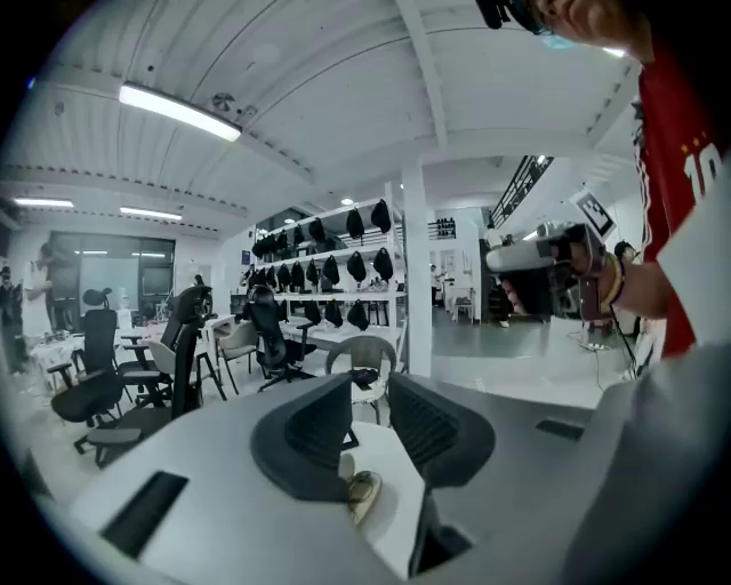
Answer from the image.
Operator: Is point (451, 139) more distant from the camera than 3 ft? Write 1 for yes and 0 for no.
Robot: 1
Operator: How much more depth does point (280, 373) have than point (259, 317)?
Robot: 1.0 ft
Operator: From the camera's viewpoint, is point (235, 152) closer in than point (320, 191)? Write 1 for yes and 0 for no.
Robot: 1
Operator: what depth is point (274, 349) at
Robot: 5.0 ft
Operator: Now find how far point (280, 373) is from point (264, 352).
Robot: 1.8 ft
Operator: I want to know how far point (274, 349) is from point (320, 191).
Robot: 7.7 ft
